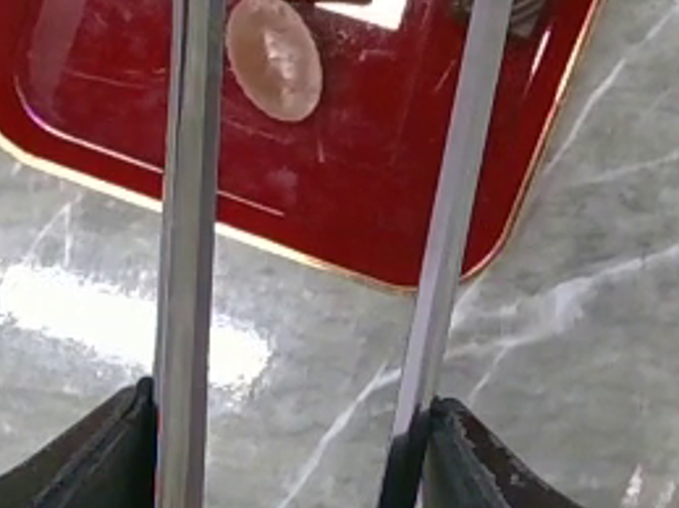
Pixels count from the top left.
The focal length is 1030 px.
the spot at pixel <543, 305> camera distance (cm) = 32
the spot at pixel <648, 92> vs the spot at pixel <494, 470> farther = spot at pixel <648, 92>
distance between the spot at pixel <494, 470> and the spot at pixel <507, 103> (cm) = 21
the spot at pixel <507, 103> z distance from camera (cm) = 31
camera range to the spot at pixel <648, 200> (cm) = 32
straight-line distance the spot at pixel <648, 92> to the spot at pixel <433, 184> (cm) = 7
